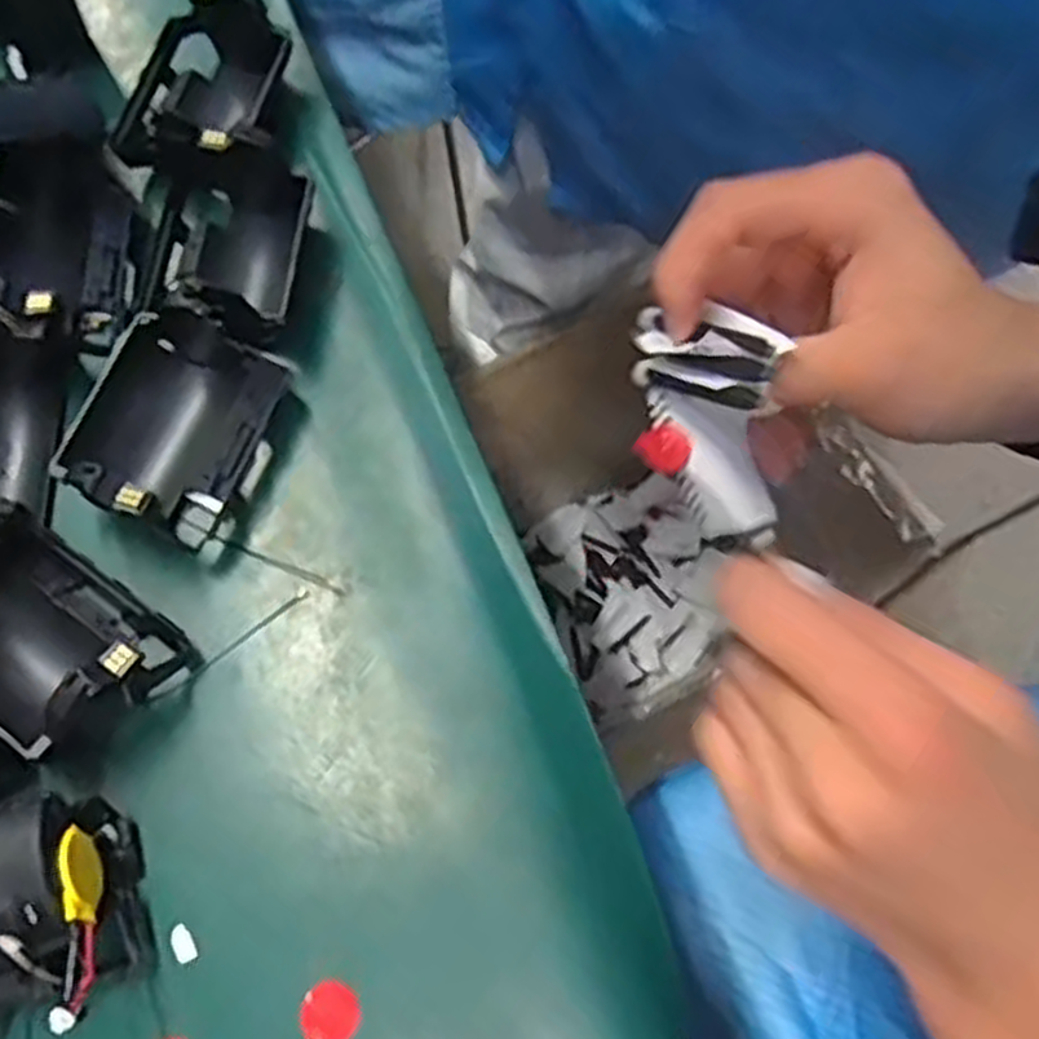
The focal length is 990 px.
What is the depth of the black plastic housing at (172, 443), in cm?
32.8
